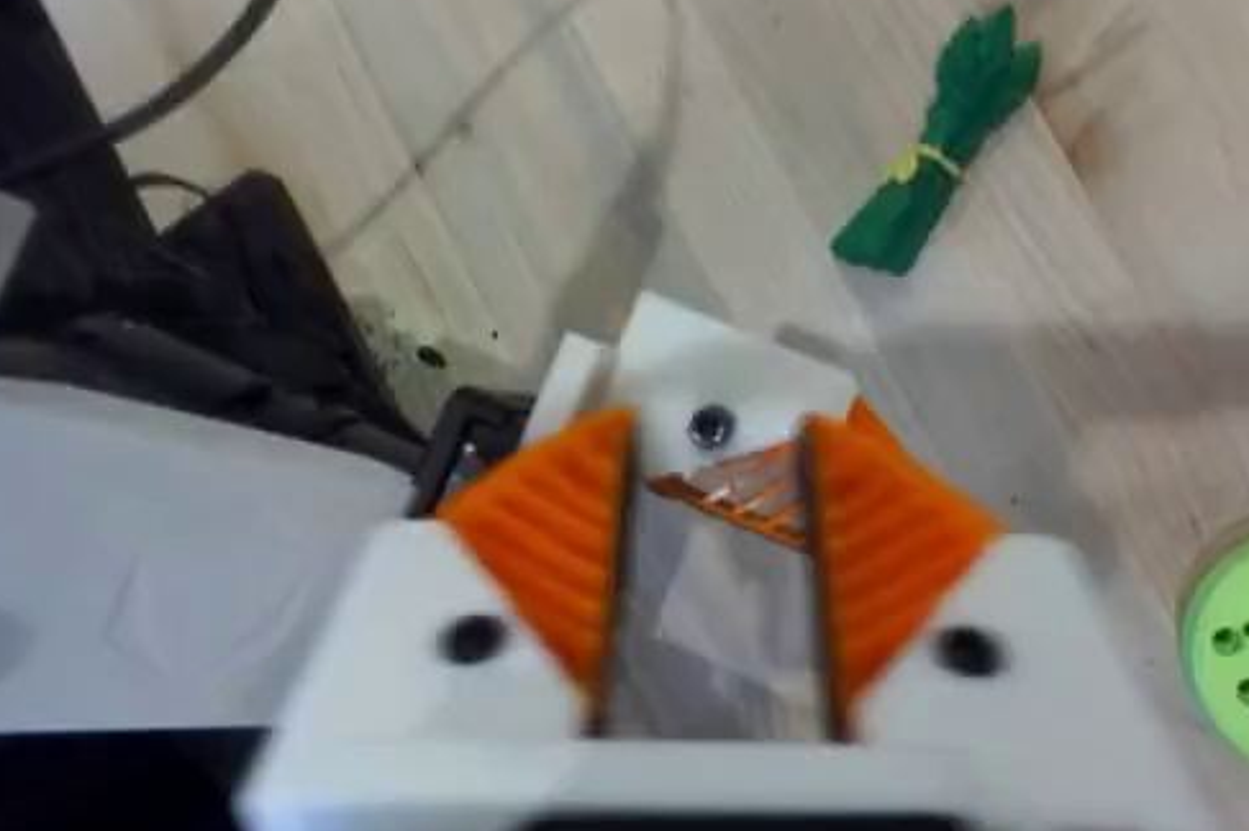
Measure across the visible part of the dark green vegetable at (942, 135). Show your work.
Real size ≈ 9.7 cm
Edge pixels: (853, 266), (1017, 27)
Apparent size = √((1017 - 853)² + (266 - 27)²) = 290 px
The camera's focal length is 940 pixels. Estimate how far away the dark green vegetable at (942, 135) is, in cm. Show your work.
Distance = focal length × real size / apparent size = 940 × 9.7 / 290 = 31.4 cm
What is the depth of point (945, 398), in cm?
35.9
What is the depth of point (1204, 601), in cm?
32.8
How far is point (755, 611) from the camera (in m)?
0.381
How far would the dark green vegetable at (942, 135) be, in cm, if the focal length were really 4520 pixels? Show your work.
Distance = focal length × real size / apparent size = 4520 × 9.7 / 290 = 151.2 cm
